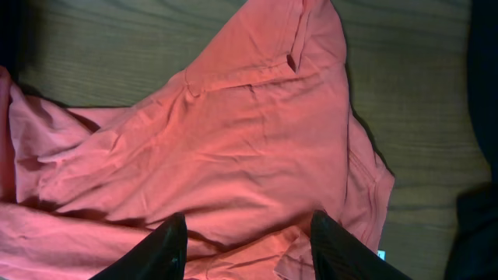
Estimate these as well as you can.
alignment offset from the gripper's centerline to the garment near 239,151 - 1.1cm left and 7.4cm down
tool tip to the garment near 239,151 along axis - 20.9cm
